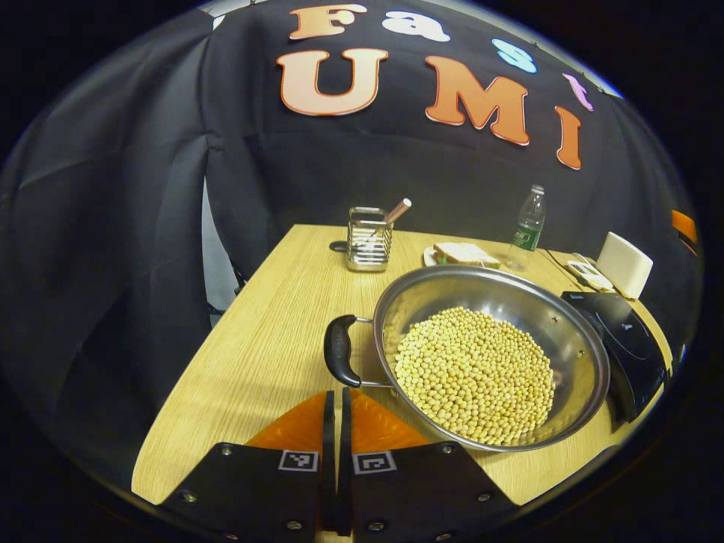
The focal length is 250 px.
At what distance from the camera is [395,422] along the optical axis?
0.10m

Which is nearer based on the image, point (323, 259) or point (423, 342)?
point (423, 342)

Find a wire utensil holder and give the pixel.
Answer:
[370, 240]

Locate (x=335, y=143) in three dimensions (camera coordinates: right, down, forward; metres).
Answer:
(-0.064, -0.415, 0.596)

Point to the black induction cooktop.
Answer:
[626,343]

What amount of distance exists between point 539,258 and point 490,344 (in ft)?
1.75

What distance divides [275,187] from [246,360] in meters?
0.65

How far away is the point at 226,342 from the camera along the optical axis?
22.7cm

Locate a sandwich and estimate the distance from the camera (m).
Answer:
(465, 255), 0.434 m

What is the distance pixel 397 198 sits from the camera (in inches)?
27.20

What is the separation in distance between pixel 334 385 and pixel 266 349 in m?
0.09

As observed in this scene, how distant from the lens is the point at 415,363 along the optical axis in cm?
22.5

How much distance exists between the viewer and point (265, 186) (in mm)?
684

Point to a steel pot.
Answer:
(569, 339)

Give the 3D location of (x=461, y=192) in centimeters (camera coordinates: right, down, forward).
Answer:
(31.3, -27.5, 66.8)

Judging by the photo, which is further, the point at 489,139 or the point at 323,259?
the point at 489,139

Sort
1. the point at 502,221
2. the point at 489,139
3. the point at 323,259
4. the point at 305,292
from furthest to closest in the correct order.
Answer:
the point at 502,221 > the point at 489,139 > the point at 323,259 > the point at 305,292

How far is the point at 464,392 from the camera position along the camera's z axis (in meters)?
0.19

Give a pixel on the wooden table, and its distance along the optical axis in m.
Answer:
(275, 339), 0.246 m

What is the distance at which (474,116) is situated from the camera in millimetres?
511

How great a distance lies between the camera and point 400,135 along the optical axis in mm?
575

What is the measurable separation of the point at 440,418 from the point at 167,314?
65.8 centimetres
